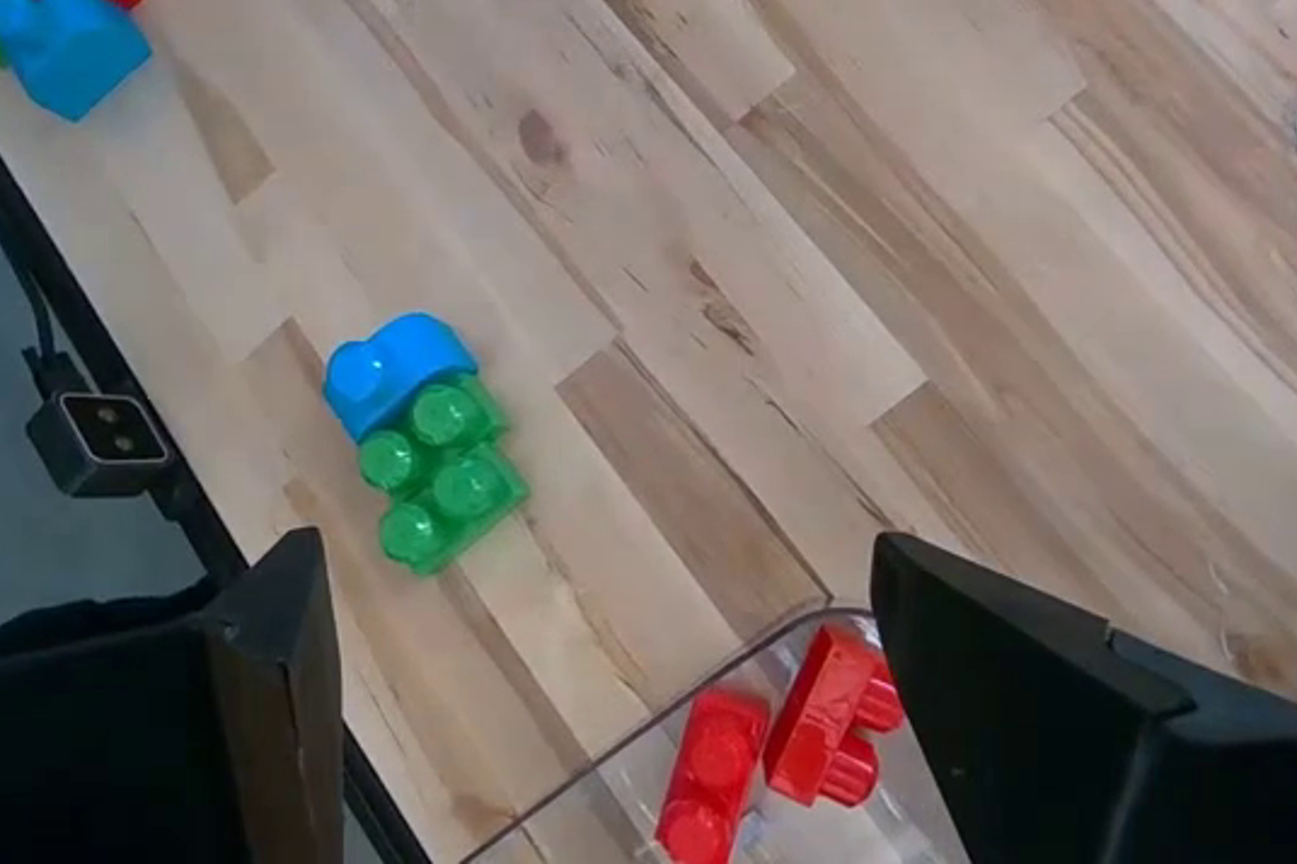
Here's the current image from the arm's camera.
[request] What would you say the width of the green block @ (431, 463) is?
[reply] 7.1 centimeters
